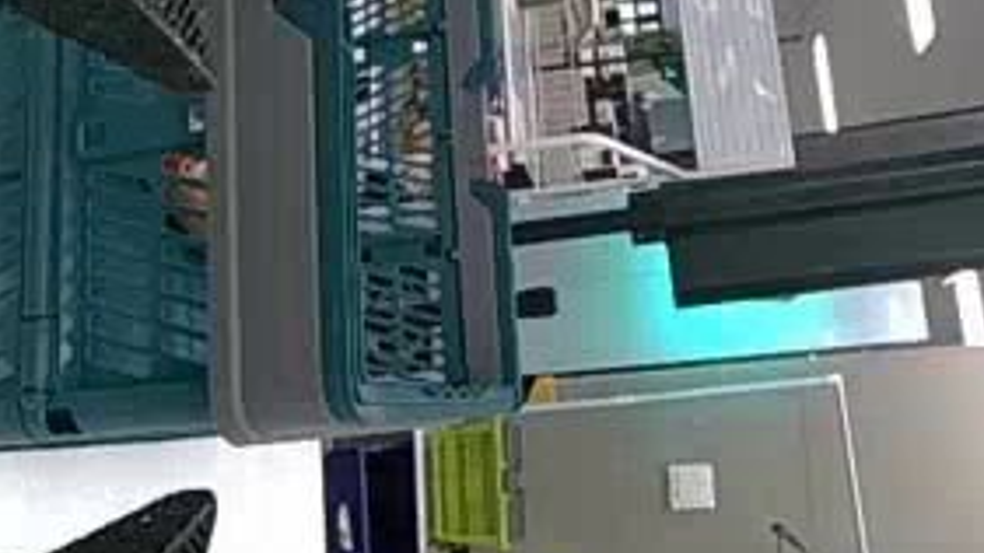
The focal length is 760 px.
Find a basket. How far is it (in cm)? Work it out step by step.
Pixel: (467, 446)
Endpoints: (432, 486), (506, 486)
Apparent size = 506 - 432 = 74 px
Actual size ~ 20.1 cm
Depth = focal length * actual size / apparent size = 760 * 20.1 / 74 = 206.4 cm
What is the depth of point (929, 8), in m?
4.076
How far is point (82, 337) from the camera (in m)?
0.318
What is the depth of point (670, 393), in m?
2.103
